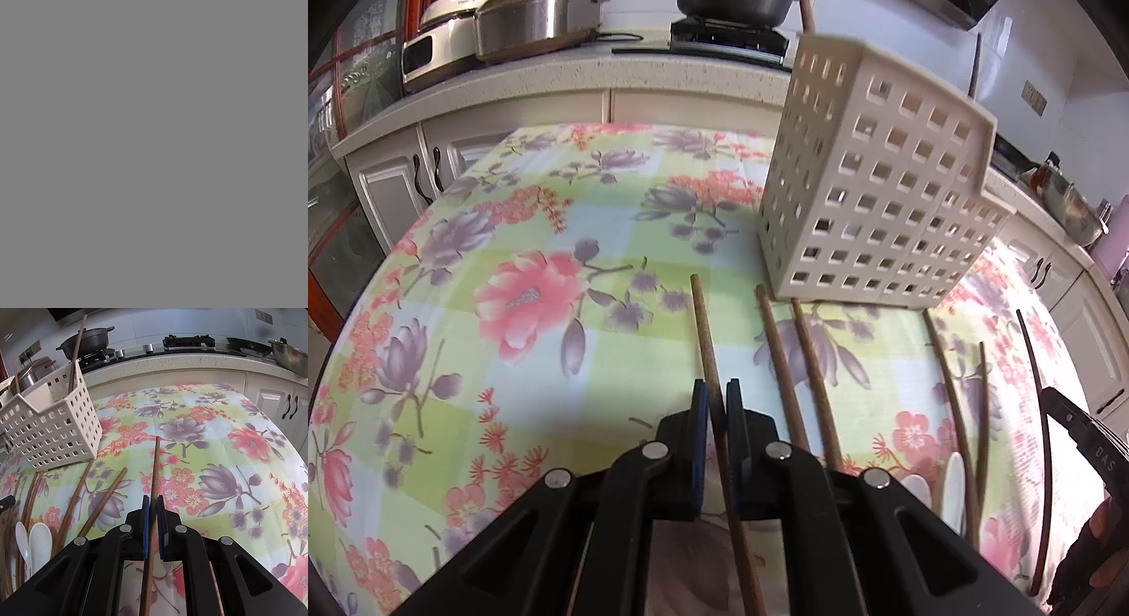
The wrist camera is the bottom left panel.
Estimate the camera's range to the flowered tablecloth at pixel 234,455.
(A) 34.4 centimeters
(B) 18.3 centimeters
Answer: B
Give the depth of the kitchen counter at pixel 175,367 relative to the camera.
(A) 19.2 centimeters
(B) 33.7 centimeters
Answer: B
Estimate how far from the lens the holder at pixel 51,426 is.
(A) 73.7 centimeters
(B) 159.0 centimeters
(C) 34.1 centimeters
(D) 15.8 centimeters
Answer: D
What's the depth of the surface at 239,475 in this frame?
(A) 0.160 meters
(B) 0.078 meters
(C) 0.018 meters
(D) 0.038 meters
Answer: A
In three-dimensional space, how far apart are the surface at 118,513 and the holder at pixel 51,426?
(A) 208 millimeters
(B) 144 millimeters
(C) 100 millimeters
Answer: B
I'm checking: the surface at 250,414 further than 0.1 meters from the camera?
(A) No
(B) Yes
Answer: B
